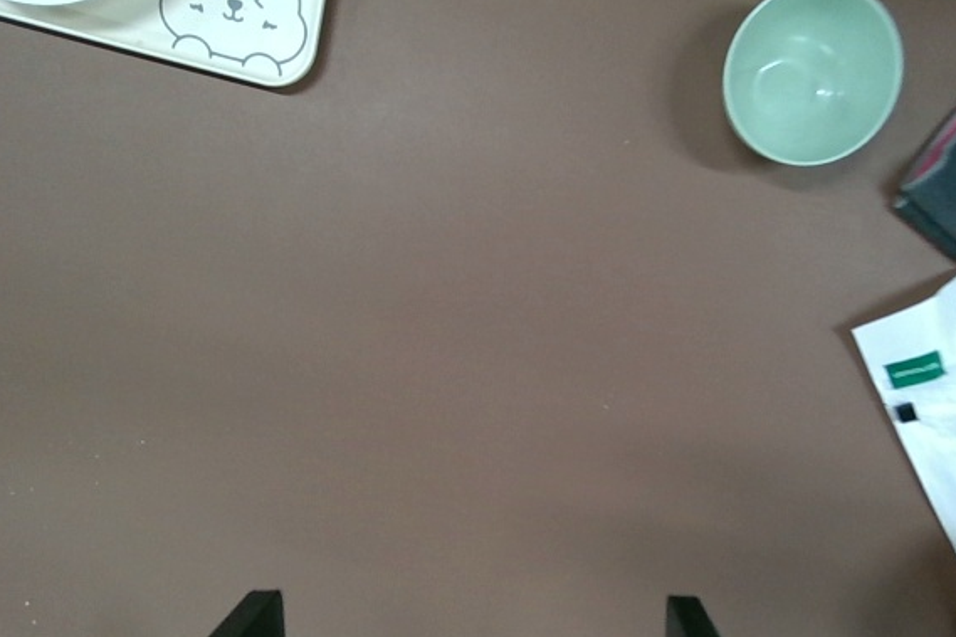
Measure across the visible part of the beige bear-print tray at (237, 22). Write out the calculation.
Actual size ≈ 22.3 cm
Opposite edges: (39, 27), (320, 27)
Apparent size = 320 - 39 = 281 px
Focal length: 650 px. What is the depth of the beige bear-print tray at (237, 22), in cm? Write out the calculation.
Distance = focal length × actual size / apparent size = 650 × 22.3 / 281 = 51.6 cm
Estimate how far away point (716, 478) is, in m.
0.561
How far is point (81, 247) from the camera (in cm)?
54.1
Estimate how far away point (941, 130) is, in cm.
49.7
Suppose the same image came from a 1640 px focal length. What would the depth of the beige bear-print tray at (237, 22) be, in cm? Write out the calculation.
Distance = focal length × actual size / apparent size = 1640 × 22.3 / 281 = 130.1 cm
